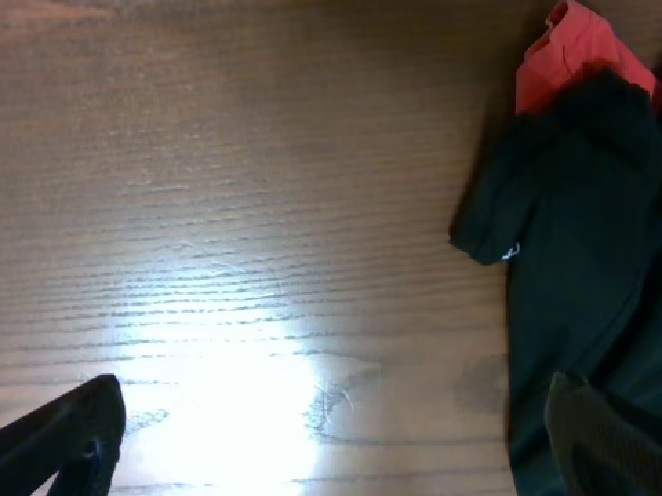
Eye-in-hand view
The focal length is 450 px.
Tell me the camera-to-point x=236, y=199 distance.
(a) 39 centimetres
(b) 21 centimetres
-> b
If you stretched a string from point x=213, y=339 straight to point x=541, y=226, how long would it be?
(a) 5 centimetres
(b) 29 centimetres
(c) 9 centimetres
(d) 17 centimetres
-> d
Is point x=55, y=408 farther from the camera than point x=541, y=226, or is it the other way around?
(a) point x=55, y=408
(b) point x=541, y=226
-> b
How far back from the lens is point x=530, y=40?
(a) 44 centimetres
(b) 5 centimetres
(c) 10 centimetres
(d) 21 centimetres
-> d
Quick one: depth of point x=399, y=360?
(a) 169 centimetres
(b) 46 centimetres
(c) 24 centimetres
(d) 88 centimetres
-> c
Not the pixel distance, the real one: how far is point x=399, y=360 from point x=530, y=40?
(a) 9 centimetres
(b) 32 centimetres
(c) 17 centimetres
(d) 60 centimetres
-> c
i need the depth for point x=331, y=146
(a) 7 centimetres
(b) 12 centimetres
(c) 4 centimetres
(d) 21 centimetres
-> d
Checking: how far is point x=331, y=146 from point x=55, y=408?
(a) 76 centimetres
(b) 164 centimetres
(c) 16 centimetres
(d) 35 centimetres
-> c
